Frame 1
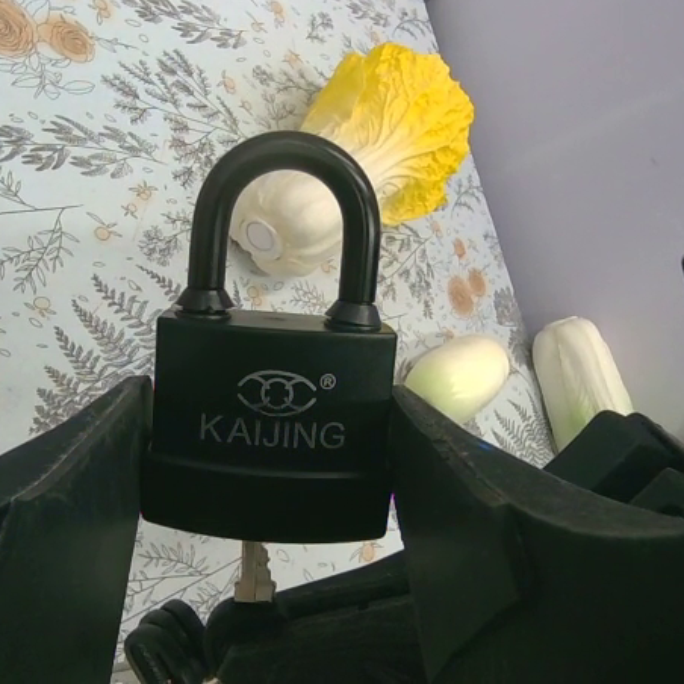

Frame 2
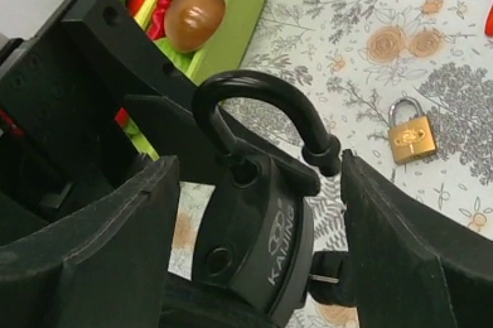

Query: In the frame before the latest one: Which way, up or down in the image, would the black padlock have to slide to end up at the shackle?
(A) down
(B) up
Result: (B)
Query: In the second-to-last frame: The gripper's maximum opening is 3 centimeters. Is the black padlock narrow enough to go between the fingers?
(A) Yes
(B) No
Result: (B)
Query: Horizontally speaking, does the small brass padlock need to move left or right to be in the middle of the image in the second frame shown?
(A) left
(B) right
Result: (A)
